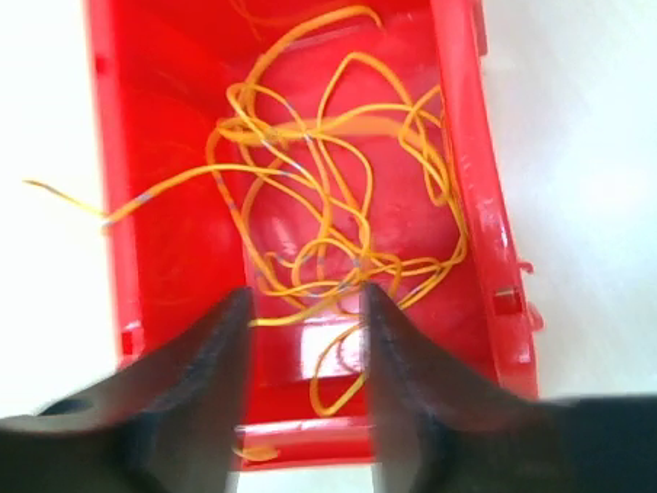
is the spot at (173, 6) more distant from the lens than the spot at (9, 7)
no
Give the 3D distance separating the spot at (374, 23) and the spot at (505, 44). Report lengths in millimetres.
roughly 53 millimeters
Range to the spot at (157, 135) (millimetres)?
Maybe 201 millimeters.
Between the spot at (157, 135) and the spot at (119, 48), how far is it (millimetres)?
The distance is about 31 millimeters.
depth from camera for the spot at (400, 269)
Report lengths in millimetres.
227 millimeters or so.
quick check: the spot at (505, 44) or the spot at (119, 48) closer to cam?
I'd say the spot at (119, 48).
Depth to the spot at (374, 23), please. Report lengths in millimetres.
Roughly 232 millimeters from the viewpoint.
